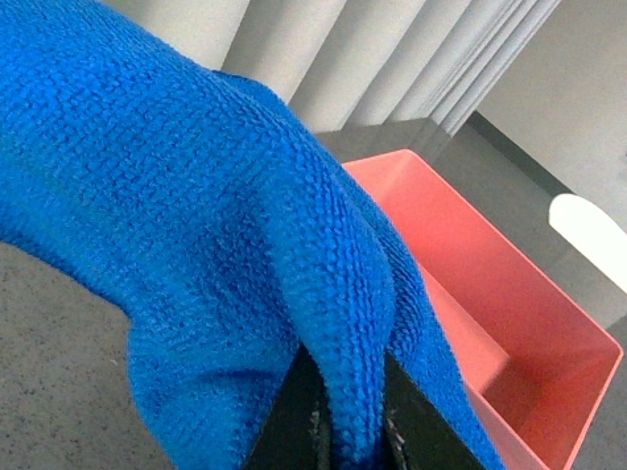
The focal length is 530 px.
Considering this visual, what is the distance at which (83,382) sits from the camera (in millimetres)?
373

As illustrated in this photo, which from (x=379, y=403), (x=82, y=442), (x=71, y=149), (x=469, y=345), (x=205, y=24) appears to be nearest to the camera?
(x=379, y=403)

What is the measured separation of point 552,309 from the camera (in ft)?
2.024

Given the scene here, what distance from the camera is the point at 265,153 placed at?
0.309 feet

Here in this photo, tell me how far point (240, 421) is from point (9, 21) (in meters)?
0.096

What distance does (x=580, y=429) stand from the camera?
1.421ft

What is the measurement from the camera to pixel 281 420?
2.76 inches

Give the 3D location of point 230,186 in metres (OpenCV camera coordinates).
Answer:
(-0.015, -0.009, 0.097)

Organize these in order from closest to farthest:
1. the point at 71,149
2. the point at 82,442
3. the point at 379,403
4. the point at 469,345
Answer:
the point at 379,403 → the point at 71,149 → the point at 82,442 → the point at 469,345

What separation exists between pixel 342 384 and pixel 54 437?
334mm

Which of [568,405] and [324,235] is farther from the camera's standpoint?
[568,405]

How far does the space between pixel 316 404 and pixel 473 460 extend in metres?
0.021

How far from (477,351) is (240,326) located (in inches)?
23.04

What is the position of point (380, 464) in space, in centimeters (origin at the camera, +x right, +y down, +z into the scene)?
(0.9, 3.2, 7.3)

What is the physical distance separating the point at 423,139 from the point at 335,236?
103.3 cm

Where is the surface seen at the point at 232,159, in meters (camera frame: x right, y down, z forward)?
(-0.015, -0.014, 0.097)

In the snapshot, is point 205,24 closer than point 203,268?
No

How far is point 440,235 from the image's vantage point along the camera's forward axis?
678 mm

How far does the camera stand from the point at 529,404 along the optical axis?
0.606m

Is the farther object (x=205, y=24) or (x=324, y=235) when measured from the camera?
(x=205, y=24)

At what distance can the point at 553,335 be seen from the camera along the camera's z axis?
622 mm

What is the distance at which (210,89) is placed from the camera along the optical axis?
10.4 centimetres
